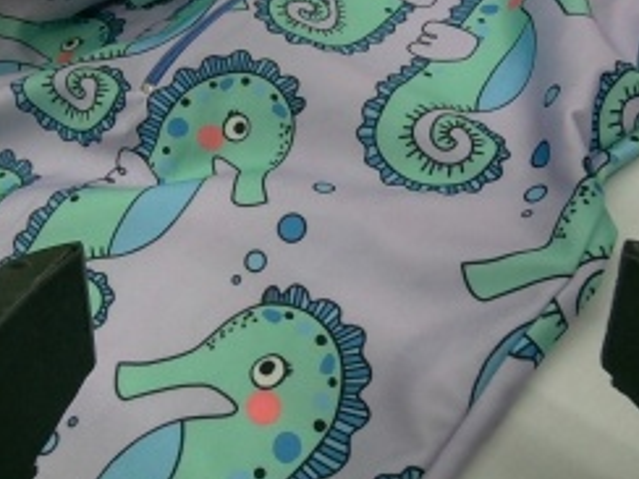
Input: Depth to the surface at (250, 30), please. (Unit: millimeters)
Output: 189 mm
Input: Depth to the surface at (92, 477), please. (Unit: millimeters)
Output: 128 mm
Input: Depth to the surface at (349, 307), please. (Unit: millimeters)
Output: 143 mm
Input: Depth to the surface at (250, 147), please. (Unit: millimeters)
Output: 179 mm
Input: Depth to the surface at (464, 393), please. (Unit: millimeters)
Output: 124 mm
